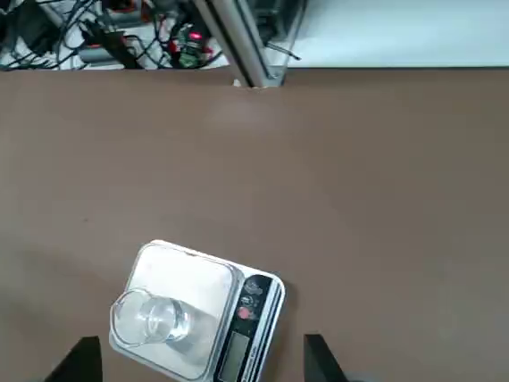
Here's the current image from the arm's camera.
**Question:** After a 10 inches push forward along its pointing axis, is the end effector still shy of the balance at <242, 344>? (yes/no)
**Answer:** no

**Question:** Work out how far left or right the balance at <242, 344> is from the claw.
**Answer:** 2.8 centimeters right

